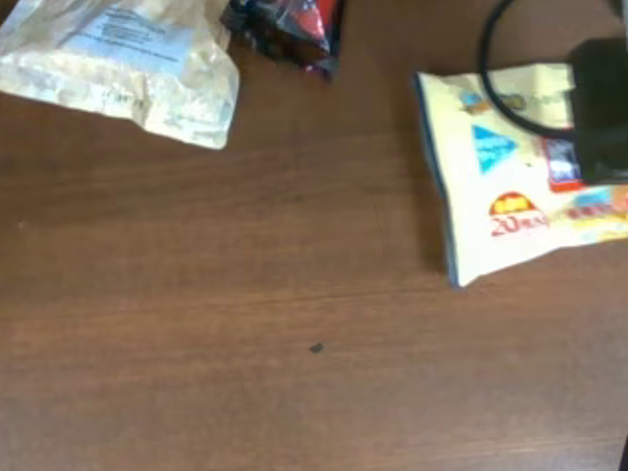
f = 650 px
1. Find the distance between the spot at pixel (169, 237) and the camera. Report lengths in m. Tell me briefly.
Roughly 0.402 meters.
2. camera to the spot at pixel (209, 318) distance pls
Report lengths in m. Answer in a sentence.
Its depth is about 0.398 meters.
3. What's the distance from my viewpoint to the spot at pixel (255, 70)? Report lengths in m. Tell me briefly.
About 0.422 meters.
